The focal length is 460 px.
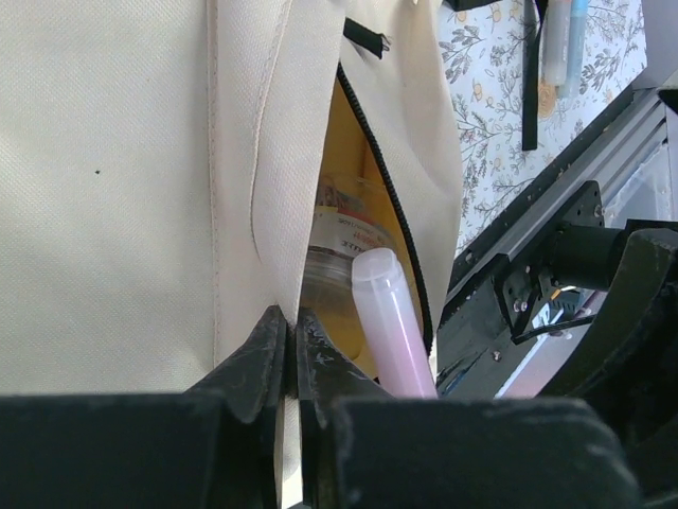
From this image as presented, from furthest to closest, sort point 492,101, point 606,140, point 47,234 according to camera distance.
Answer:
1. point 606,140
2. point 492,101
3. point 47,234

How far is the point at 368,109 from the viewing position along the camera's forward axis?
0.911 ft

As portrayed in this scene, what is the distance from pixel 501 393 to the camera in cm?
47.5

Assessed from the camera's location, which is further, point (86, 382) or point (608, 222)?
point (608, 222)

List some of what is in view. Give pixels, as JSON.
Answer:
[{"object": "jar", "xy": [346, 249]}]

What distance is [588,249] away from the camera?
45.2cm

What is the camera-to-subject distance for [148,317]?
239 mm

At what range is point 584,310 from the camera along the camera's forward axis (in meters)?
0.551

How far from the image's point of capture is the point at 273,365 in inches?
3.66

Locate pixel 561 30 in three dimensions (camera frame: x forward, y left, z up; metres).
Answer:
(0.441, -0.206, 0.208)

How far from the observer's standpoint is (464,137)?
15.47 inches

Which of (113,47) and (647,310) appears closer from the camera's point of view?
(647,310)

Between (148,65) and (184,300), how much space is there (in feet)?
0.408

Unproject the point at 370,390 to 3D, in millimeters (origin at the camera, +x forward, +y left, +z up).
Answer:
(81, -5, -24)

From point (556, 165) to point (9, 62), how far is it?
0.481 meters

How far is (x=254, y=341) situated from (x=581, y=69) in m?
0.491

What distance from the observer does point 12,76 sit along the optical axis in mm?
189

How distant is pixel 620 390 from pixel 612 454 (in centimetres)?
13.9
